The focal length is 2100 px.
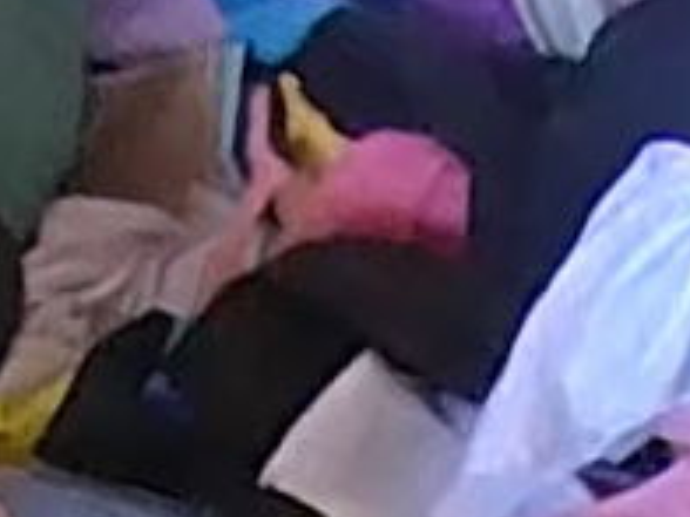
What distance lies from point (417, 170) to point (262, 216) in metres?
0.091

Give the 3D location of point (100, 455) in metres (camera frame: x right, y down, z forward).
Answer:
(-0.122, 0.100, 1.085)

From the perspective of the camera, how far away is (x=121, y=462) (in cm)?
108.4

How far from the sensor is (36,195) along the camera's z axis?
133.1cm

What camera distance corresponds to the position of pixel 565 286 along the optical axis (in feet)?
3.454

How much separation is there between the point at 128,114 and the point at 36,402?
0.223 metres

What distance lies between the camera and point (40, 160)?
1337 millimetres

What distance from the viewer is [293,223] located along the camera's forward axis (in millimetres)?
1200

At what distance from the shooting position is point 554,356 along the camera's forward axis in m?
1.045

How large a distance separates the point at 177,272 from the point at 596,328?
0.317 meters

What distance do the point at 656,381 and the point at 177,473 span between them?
24.5 centimetres

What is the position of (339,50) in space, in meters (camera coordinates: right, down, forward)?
(-0.002, -0.126, 1.303)

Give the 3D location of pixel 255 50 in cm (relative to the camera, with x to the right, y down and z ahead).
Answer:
(-5.3, -12.5, 129.9)

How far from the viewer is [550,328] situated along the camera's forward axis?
104.3 centimetres

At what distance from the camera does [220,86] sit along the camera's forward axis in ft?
4.254

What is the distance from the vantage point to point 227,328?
3.473 feet
